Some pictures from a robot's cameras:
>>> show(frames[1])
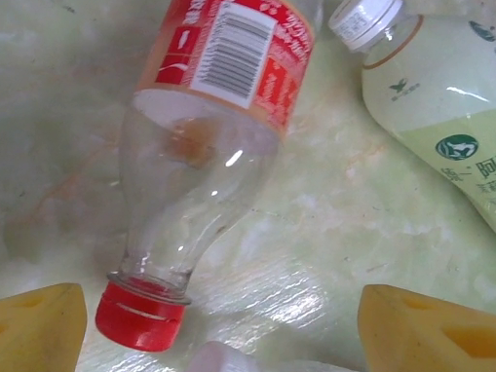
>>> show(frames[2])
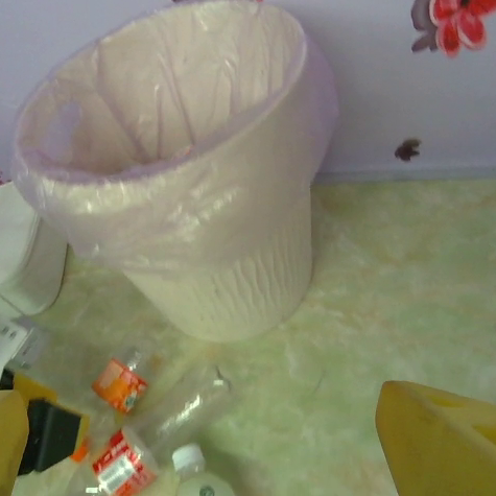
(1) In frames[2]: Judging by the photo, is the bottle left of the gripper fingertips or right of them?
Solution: Left
